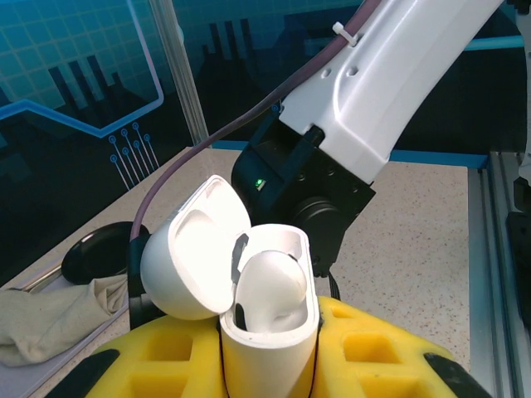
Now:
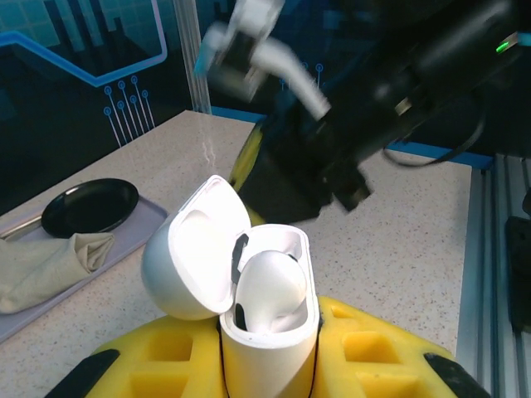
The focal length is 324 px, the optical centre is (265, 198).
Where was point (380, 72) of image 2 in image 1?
moved
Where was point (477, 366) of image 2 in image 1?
[494, 367]
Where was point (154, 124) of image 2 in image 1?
[158, 164]
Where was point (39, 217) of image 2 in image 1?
[59, 267]
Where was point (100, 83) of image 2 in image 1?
[105, 133]
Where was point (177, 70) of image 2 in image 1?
[175, 111]
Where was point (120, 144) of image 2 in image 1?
[128, 187]
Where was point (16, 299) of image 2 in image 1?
[44, 348]
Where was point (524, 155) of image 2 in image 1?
[518, 149]
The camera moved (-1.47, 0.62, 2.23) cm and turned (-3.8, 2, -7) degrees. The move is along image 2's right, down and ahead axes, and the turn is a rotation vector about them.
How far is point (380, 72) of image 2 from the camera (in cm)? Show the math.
Match in image 1: it moved, so can't triangulate
Estimated depth ≈ 17.8 cm
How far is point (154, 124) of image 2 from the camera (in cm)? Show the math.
Match in image 1: (158, 164)
Lens distortion: small
Corrected for the turn = (158, 164) rotated by (3.8, -2, 7) degrees = (151, 128)
Parallax in y = 128 − 124 = 4 px, too small to triangulate
Estimated depth ≈ 81.1 cm
